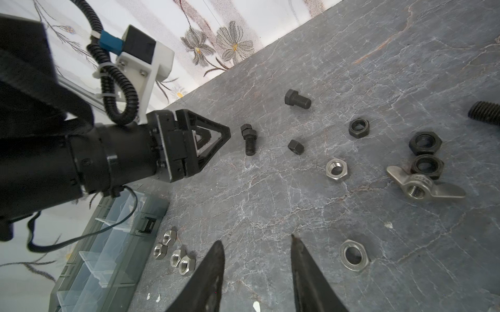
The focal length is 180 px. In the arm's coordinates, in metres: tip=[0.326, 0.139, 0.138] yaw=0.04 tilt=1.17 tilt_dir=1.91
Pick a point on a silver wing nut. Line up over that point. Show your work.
Silver wing nut: at (422, 186)
Spot straight below the gripper: (326, 263)
Offset right in the image ≈ 0.098 m
Offset up in the image ≈ 0.047 m
Image right, in the arm's axes = (cos(yaw), sin(yaw)) = (cos(0.04), sin(0.04)) = (0.999, 0.040)
Image up, in the arm's axes = (-sin(yaw), cos(yaw)) = (-0.040, 0.999)
Move = offset right × image right + offset up × image up = 0.098 × (0.999, 0.040) + 0.047 × (-0.040, 0.999) = (0.096, 0.051) m
Goal = tip + move = (0.326, 0.139) + (0.096, 0.051) = (0.422, 0.190) m
Distance to move = √(0.096² + 0.051²) = 0.109 m
Lined up already (within 0.02 m)? 0.109 ≥ 0.02, so no
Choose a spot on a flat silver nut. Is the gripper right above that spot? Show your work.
Flat silver nut: at (353, 255)
Spot straight below the gripper: (326, 263)
Offset right in the image ≈ 0.028 m
Offset up in the image ≈ 0.005 m
Image right, in the arm's axes = (cos(yaw), sin(yaw)) = (cos(0.04), sin(0.04)) = (0.999, 0.040)
Image up, in the arm's axes = (-sin(yaw), cos(yaw)) = (-0.040, 0.999)
Move = offset right × image right + offset up × image up = 0.028 × (0.999, 0.040) + 0.005 × (-0.040, 0.999) = (0.028, 0.006) m
Goal = tip + move = (0.326, 0.139) + (0.028, 0.006) = (0.354, 0.145) m
Distance to move = √(0.028² + 0.006²) = 0.029 m
Lined up (within 0.02 m)? 0.029 ≥ 0.02, so no
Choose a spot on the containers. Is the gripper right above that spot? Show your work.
Containers: at (108, 257)
Spot straight below the gripper: (326, 263)
Offset right in the image ≈ -0.396 m
Offset up in the image ≈ 0.025 m
Image right, in the arm's axes = (cos(yaw), sin(yaw)) = (cos(0.04), sin(0.04)) = (0.999, 0.040)
Image up, in the arm's axes = (-sin(yaw), cos(yaw)) = (-0.040, 0.999)
Move = offset right × image right + offset up × image up = -0.396 × (0.999, 0.040) + 0.025 × (-0.040, 0.999) = (-0.397, 0.009) m
Goal = tip + move = (0.326, 0.139) + (-0.397, 0.009) = (-0.071, 0.148) m
Distance to move = √((-0.397)² + 0.009²) = 0.397 m
Lined up (within 0.02 m)? 0.397 ≥ 0.02, so no
